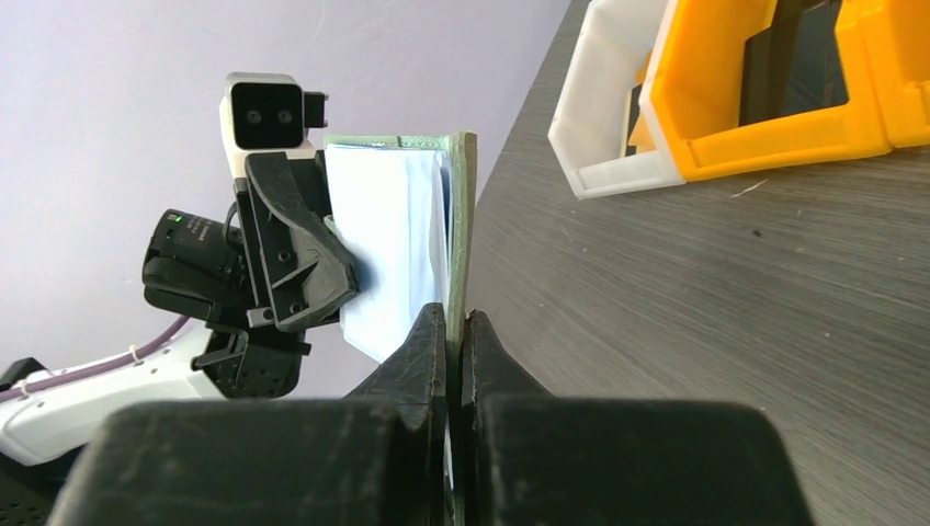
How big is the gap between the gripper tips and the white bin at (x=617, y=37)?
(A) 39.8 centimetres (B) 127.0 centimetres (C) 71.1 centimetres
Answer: A
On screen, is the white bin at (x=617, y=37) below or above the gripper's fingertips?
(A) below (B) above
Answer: B
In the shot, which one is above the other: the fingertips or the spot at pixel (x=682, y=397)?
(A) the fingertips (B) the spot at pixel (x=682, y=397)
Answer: A
